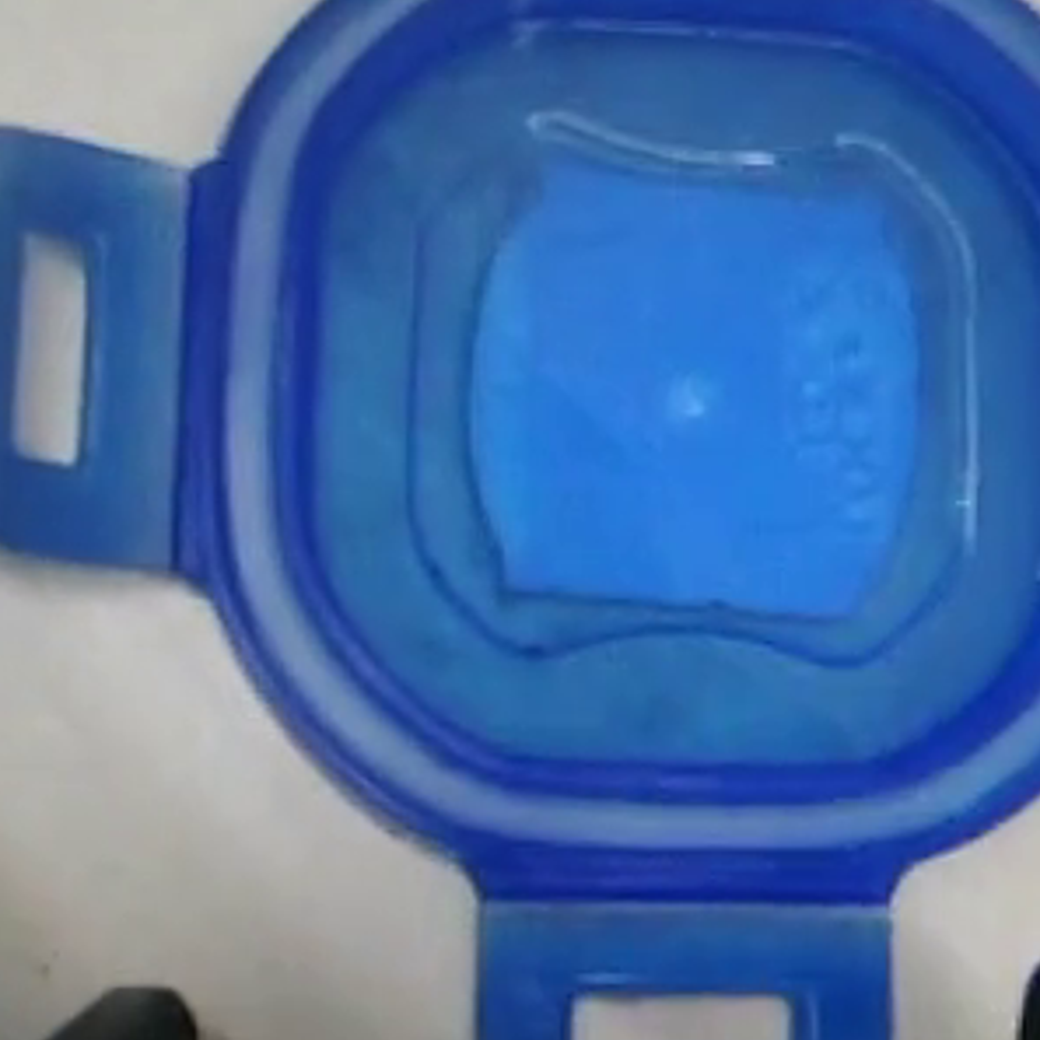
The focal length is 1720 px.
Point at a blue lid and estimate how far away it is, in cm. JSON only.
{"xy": [677, 379], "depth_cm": 15.1}
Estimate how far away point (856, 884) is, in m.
0.145
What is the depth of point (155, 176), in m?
0.146
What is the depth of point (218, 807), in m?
0.140
